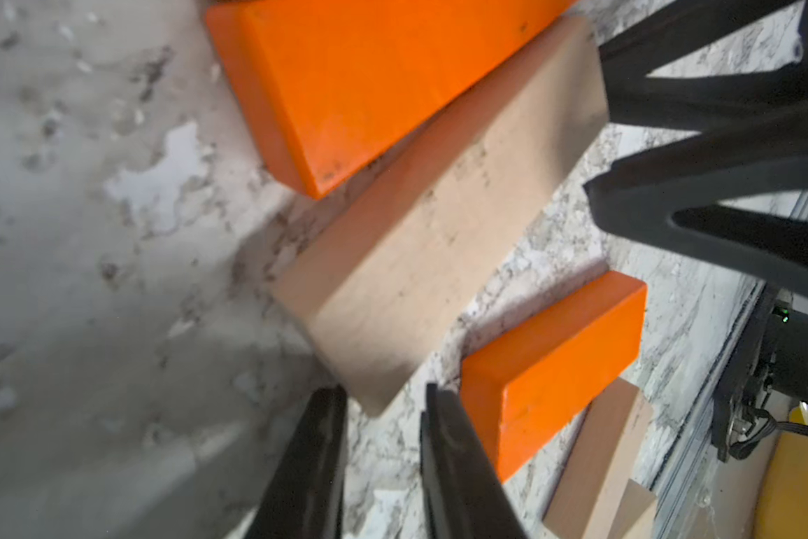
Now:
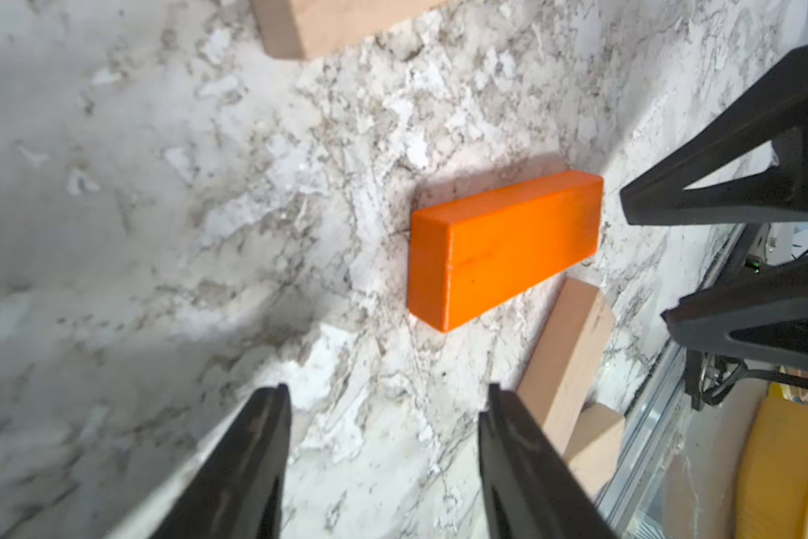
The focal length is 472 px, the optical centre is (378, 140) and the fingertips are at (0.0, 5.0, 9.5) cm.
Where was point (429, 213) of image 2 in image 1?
[481, 362]
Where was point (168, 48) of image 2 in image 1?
[238, 281]
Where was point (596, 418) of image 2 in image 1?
[631, 506]
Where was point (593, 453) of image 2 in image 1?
[630, 538]
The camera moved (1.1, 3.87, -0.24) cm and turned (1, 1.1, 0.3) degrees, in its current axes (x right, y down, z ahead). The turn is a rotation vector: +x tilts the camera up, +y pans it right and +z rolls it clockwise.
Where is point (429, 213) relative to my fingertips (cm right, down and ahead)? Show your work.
Same point in image 1: (481, 362)
Lens distortion: small
With the camera's turn undone = (481, 362) rotated by (-1, -1.1, -0.3) degrees = (474, 371)
Shift in y = 371 - 213 = 158 px
Pixels from centre = 371 - 140 = 231 px
Depth = (focal length × move down - pixels from centre × move ahead) / shift = (472 × 3.87 - 231 × (-0.24)) / 158 = (1826.64 - (-55.44)) / 158 = 1882.08 / 158 = 11.9 cm
Right of the camera = (x - centre x) × depth / focal length = (429 - 378) × 11.9 / 472 = 1.3 cm
Down from the camera = (y - centre y) × depth / focal length = (213 - 140) × 11.9 / 472 = 1.8 cm
Offset = (right, down, depth) - fingertips = (1.3, 1.8, 11.9) - (0.0, 5.0, 9.5) = (1.3, -3.2, 2.4) cm
Between the fingers? no
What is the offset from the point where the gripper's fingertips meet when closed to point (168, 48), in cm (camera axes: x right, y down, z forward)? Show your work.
Same point in image 1: (238, 281)
Lens distortion: small
With the camera's turn undone = (238, 281) rotated by (-1, -1.1, -0.3) degrees = (228, 292)
Shift in y = 292 - 48 = 244 px
Pixels from centre = 292 - 140 = 152 px
Depth = (focal length × move down - pixels from centre × move ahead) / shift = (472 × 3.87 - 152 × (-0.24)) / 244 = (1826.64 - (-36.48)) / 244 = 1863.12 / 244 = 7.6 cm
Right of the camera = (x - centre x) × depth / focal length = (168 - 378) × 7.6 / 472 = -3.4 cm
Down from the camera = (y - centre y) × depth / focal length = (48 - 140) × 7.6 / 472 = -1.5 cm
Offset = (right, down, depth) - fingertips = (-3.4, -1.5, 7.6) - (0.0, 5.0, 9.5) = (-3.4, -6.5, -1.9) cm
Between the fingers? no
